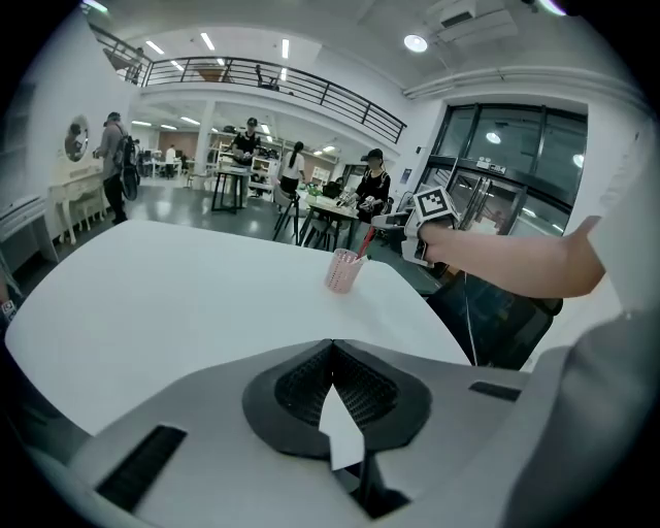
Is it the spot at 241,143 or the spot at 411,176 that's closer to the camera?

The spot at 241,143 is closest.

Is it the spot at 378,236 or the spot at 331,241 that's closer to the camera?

The spot at 331,241 is closest.

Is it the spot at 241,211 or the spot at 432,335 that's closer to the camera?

The spot at 432,335 is closest.

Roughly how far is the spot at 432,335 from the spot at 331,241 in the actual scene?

It comes to 2.23 m.

